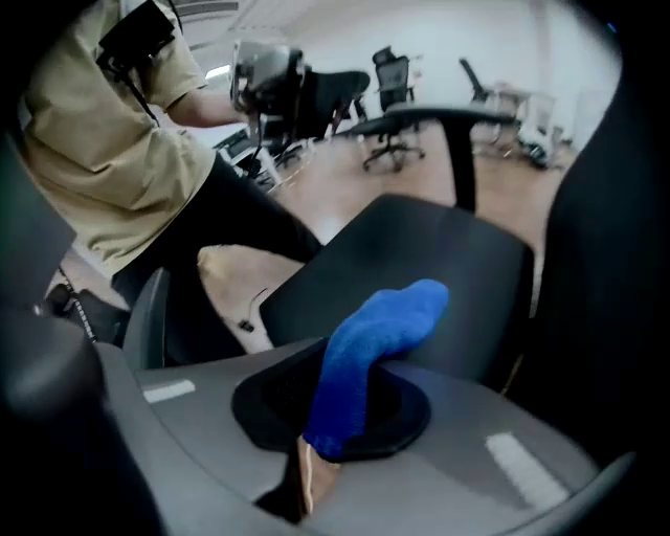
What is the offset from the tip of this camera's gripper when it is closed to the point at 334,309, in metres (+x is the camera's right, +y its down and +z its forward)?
(0.004, 0.029, 0.169)

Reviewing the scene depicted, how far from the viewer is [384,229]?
339mm

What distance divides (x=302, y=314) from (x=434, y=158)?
1859 millimetres

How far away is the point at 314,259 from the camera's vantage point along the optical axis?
36.8cm

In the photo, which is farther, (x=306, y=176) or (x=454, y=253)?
(x=306, y=176)

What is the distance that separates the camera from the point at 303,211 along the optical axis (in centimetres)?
149.4

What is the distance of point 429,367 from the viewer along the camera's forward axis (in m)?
0.17

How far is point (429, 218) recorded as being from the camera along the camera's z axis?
0.31m

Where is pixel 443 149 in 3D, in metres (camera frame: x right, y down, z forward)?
(1.206, -1.286, 1.347)

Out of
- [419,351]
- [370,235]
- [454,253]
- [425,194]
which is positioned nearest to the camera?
[419,351]

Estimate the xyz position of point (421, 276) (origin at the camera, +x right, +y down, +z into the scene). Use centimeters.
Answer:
(14.6, 2.3, 25.1)

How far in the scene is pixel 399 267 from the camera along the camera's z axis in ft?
0.91

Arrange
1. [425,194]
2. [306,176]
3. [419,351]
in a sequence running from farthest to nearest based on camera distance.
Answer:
[306,176] > [425,194] > [419,351]

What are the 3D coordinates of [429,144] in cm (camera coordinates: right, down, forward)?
(113.7, -144.0, 149.1)

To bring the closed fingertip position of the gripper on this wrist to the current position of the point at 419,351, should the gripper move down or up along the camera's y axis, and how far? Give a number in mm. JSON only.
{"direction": "down", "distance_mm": 71}

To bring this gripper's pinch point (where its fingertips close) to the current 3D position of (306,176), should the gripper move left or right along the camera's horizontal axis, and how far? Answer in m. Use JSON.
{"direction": "left", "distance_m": 0.425}

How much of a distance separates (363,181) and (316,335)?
59.49 inches

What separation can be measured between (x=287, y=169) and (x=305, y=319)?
334.7 cm

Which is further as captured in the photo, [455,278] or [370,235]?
[370,235]

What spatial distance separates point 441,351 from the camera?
7.08 inches

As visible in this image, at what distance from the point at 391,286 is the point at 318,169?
234.5cm

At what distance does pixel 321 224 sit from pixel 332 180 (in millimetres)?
775

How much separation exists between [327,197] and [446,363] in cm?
155.7

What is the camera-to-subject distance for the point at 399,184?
3.935 ft

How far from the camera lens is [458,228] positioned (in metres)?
0.27

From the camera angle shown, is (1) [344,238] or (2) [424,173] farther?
(2) [424,173]

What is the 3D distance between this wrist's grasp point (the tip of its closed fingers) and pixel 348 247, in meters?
0.26
